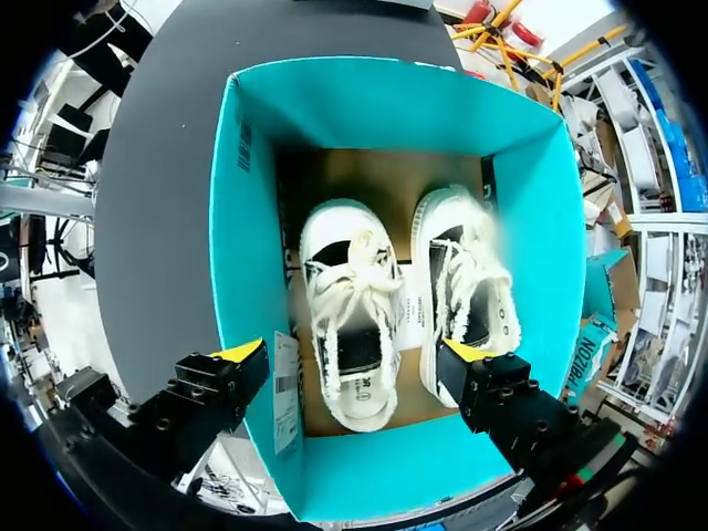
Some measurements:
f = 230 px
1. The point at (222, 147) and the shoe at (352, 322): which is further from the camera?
the shoe at (352, 322)
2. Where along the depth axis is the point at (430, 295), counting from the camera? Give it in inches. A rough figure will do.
9 inches
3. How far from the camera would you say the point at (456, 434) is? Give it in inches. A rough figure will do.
10 inches
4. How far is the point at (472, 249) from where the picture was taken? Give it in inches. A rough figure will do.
8 inches
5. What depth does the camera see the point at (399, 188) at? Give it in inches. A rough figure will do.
10 inches
